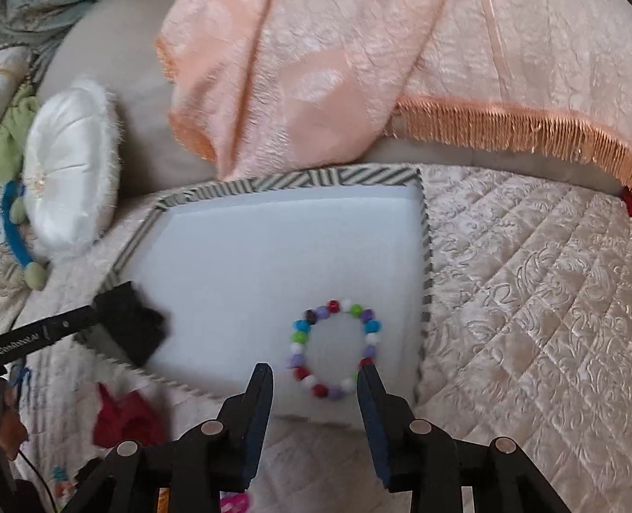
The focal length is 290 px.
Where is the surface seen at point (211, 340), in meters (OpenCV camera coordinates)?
(-0.086, 0.068, 0.220)

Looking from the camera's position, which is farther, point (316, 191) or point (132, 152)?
point (132, 152)

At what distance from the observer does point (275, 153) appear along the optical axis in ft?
1.164

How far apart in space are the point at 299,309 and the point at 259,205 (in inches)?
6.33

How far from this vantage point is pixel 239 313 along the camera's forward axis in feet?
0.763

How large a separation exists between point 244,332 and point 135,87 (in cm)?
49.1

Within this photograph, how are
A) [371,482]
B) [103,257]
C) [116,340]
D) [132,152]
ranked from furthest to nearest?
1. [132,152]
2. [103,257]
3. [116,340]
4. [371,482]

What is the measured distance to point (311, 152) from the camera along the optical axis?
0.342 metres

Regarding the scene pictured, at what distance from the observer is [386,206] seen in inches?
11.03

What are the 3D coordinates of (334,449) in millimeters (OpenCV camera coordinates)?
(12, 115, 146)

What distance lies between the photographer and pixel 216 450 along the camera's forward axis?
0.065 meters

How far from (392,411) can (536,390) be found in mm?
136

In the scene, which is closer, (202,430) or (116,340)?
(202,430)

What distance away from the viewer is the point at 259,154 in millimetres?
368

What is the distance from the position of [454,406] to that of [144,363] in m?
0.254

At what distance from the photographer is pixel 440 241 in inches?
9.43

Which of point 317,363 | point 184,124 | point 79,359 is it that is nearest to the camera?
point 317,363

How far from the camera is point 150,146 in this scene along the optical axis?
0.470 m

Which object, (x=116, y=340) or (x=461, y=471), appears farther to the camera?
(x=116, y=340)

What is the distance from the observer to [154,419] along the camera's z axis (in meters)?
0.158

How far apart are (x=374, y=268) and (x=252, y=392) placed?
161 mm

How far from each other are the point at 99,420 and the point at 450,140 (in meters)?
0.453

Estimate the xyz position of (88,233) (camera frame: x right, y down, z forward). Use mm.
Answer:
(-416, -61, 413)
